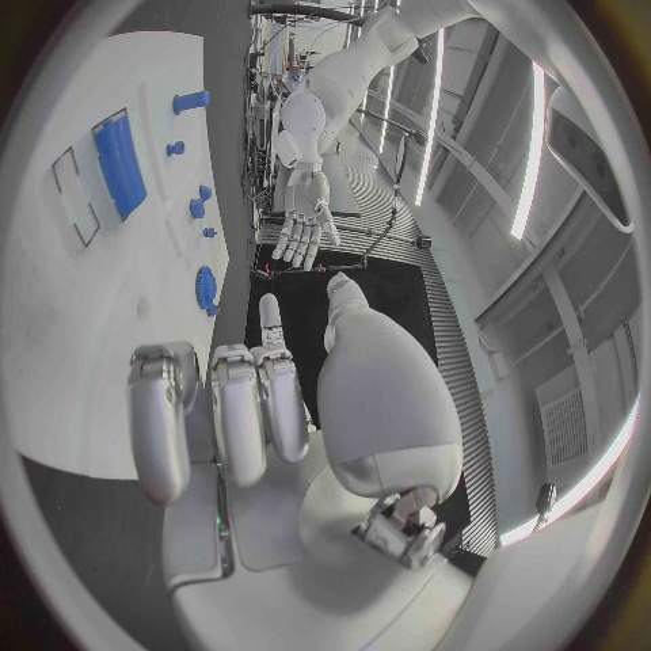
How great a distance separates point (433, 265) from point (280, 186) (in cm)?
153.0

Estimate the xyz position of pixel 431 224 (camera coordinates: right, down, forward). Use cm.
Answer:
(159.9, -114.7, 217.9)

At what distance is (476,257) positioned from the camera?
1.858 meters

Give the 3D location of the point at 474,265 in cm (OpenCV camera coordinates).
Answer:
(206.4, -64.0, 189.0)

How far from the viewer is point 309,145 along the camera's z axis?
27.9cm

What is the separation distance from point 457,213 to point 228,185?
3123 millimetres

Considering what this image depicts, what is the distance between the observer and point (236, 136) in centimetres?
37.1

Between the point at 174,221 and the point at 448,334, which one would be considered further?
the point at 448,334

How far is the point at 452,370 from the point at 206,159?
1584 mm

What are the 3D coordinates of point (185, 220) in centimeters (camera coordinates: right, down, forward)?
(-18.9, -11.7, 20.0)

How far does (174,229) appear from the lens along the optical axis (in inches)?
6.97

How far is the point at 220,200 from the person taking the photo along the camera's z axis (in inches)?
13.47

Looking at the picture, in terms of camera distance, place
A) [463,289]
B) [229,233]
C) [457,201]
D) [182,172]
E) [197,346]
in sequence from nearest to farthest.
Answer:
[182,172]
[197,346]
[229,233]
[463,289]
[457,201]

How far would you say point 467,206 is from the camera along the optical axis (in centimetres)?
194.2

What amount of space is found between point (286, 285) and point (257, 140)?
25.63 inches

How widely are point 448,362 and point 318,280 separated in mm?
1075

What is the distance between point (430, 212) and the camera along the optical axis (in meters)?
2.315

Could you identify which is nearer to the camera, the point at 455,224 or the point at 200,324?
the point at 200,324

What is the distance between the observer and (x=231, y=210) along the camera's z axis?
1.453 feet

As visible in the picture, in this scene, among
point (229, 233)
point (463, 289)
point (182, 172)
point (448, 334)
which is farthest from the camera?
point (463, 289)

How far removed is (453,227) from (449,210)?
274mm

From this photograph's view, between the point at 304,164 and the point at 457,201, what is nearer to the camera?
the point at 304,164

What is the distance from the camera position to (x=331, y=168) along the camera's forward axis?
0.828 meters
